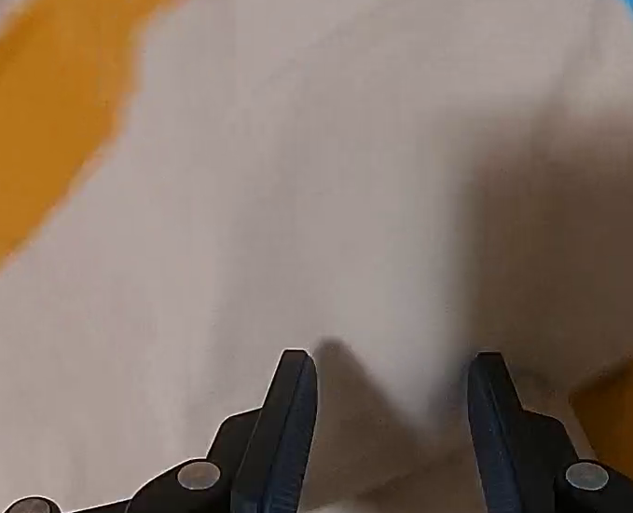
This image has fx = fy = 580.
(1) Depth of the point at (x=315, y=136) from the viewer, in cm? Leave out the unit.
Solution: 15.8
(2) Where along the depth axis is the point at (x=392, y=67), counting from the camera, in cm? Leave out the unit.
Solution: 15.1
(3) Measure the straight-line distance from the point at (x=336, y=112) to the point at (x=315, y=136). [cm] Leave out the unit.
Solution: 0.9
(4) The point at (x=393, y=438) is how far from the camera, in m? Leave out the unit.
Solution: 0.144
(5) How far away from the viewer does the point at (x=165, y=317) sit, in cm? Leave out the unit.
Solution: 17.7
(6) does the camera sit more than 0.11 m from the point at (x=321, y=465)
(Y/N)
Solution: Y
